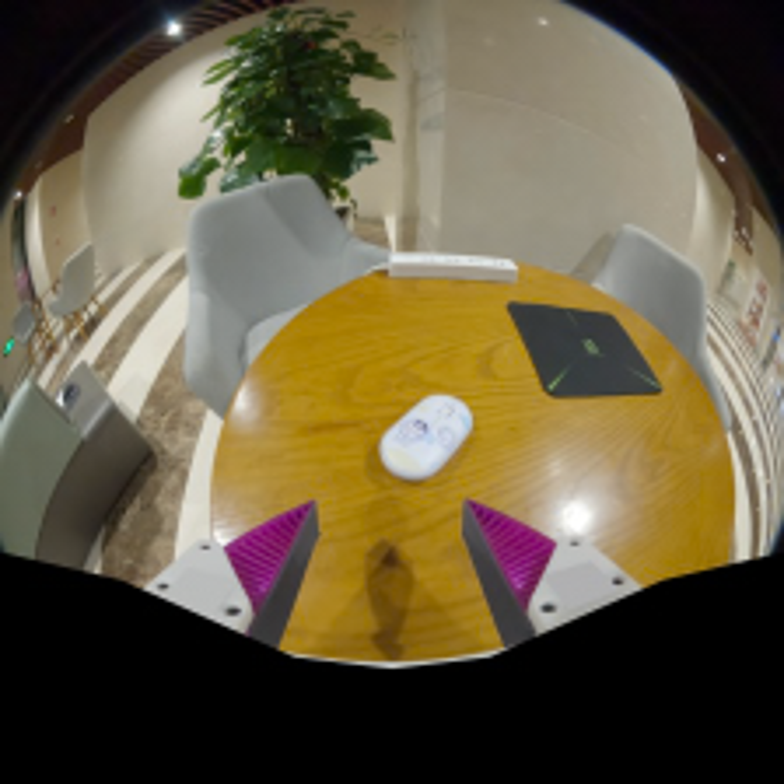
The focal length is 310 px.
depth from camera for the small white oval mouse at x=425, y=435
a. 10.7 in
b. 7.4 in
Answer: a
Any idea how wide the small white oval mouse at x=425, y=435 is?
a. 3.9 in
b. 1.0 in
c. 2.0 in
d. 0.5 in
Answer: c
